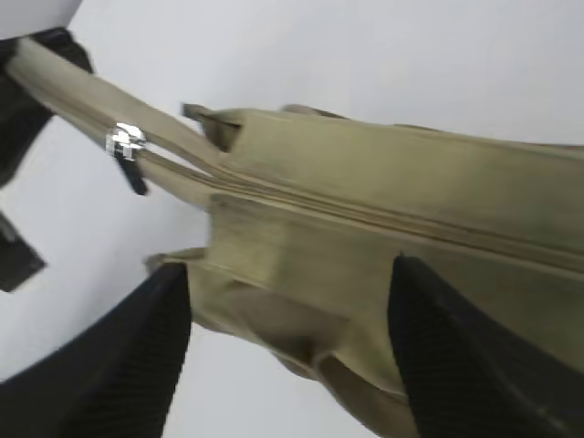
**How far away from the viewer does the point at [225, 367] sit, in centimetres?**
~38.5 cm

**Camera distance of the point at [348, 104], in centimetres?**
~41.6 cm

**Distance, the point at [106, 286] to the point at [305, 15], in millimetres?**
~336 mm

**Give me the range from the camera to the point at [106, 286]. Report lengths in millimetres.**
~435 mm

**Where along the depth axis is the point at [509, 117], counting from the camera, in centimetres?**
~37.3 cm

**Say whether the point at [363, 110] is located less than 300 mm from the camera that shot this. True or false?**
False

